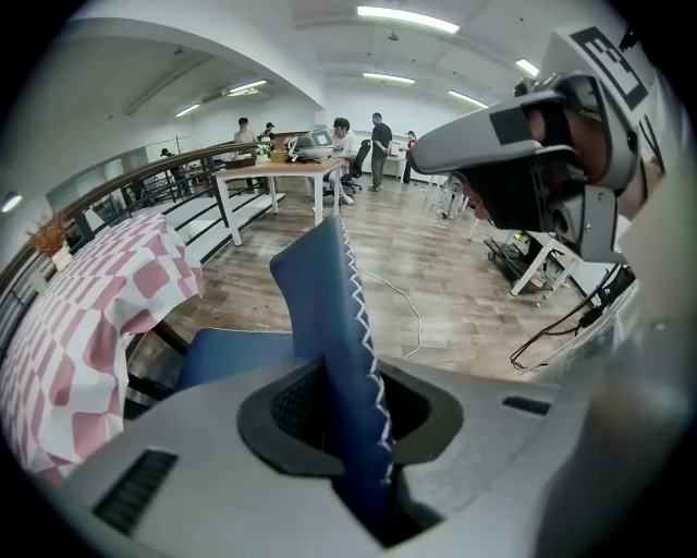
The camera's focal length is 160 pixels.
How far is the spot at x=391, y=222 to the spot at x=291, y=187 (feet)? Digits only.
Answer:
7.9
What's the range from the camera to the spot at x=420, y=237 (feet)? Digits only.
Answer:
6.3
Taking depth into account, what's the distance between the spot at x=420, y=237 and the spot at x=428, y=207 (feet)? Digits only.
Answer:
4.9
